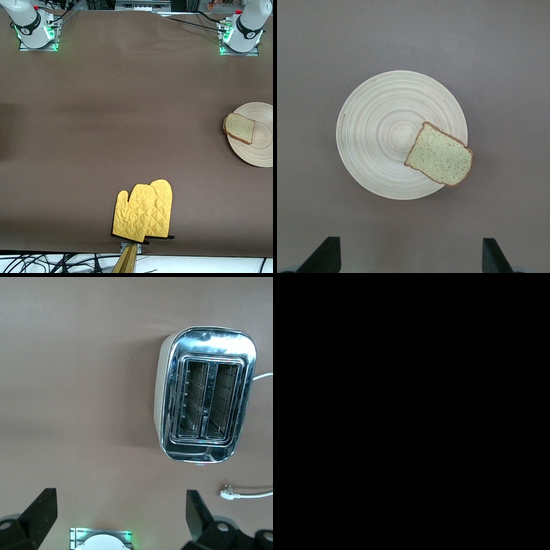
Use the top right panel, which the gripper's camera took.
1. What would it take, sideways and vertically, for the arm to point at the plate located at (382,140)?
Left by 0.099 meters, then up by 0.054 meters
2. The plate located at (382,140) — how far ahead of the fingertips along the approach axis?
0.420 meters
